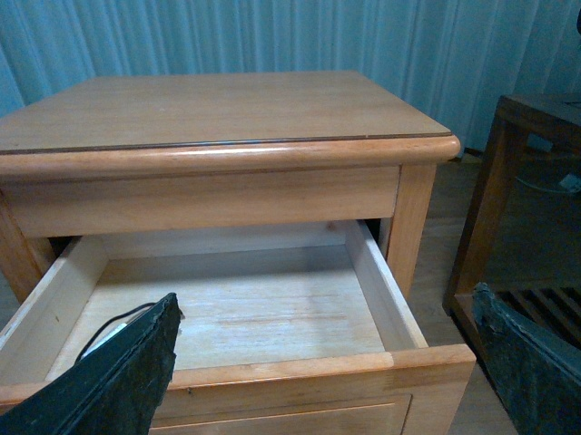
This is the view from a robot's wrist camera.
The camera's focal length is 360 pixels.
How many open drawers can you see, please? There is one open drawer.
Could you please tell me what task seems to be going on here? The robot or hand-held gripper seems to be opening or closing a drawer, or reaching for something inside it.
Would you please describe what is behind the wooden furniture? Behind the furniture there is a blue-grey panelled or curtain-like backdrop with vertical lines.
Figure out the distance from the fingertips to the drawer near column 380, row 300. around 11.6 inches
